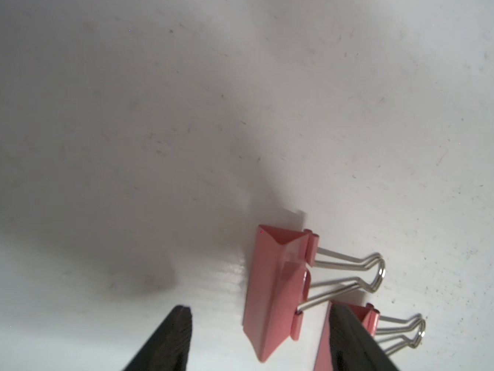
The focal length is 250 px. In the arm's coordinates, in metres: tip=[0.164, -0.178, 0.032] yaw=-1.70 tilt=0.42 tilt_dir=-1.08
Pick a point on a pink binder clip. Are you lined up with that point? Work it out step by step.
Pink binder clip: pixel (286, 250)
Going straight down, the gripper lands at: (246, 281)
Offset right in the picture ≈ 0.014 m
Offset up in the picture ≈ 0.019 m
Picture right, in the arm's axes = (cos(yaw), sin(yaw)) = (cos(-1.70), sin(-1.70)) = (-0.129, -0.992)
Picture up, in the arm's axes = (-sin(yaw), cos(yaw)) = (0.992, -0.129)
Move = offset right × picture right + offset up × picture up = 0.014 × (-0.129, -0.992) + 0.019 × (0.992, -0.129) = (0.017, -0.016) m
Target = tip + move = (0.164, -0.178) + (0.017, -0.016) = (0.181, -0.194) m
Distance to move = √(0.017² + (-0.016)²) = 0.023 m
Lined up (within 0.02 m)? 0.023 ≥ 0.02, so no
